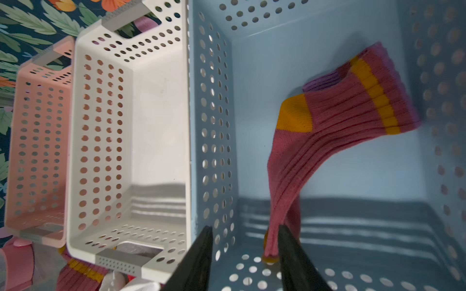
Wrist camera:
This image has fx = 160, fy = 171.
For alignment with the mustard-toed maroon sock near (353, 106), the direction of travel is right.
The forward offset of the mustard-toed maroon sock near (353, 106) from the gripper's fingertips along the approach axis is 0.095 m.
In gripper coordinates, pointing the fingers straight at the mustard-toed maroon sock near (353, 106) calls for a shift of 0.108 m right and 0.045 m up.
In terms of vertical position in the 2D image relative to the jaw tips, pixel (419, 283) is further down.
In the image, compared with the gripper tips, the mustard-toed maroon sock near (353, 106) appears higher.
